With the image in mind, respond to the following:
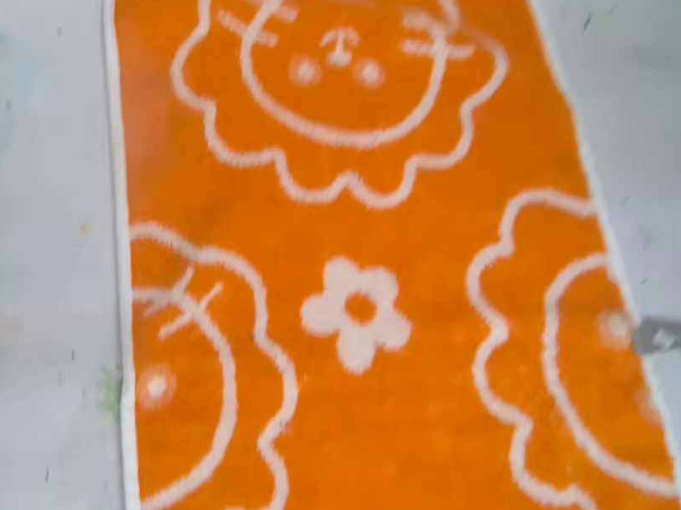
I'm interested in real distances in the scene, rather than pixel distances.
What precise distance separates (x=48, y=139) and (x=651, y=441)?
31.7 cm

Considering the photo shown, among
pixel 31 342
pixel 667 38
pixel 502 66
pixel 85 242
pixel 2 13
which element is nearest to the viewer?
pixel 31 342

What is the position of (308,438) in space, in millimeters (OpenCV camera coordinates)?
(-16, 78, 267)

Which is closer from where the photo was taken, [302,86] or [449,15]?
[302,86]

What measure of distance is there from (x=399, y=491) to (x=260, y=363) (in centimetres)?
8.0

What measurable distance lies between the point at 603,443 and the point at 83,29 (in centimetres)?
32.1

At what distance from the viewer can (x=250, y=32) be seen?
0.320m

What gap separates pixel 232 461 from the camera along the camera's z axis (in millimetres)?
253

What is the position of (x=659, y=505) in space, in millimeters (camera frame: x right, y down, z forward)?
(132, 103, 307)

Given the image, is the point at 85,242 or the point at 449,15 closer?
the point at 85,242

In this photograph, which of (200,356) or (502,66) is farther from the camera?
(502,66)

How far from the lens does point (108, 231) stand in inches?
10.43

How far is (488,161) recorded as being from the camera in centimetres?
33.6

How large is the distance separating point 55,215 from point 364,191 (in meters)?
0.159

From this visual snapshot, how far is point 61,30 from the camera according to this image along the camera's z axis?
0.287m

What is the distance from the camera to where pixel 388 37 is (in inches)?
13.50

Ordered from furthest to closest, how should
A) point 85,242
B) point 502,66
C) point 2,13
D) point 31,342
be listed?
1. point 502,66
2. point 2,13
3. point 85,242
4. point 31,342

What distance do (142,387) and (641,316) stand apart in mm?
244

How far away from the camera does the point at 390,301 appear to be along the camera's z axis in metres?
0.297

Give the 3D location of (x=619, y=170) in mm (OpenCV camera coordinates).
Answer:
(136, -42, 357)

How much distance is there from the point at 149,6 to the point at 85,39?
1.64 inches

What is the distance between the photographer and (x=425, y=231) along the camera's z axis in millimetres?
313

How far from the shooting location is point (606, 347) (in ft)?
1.055
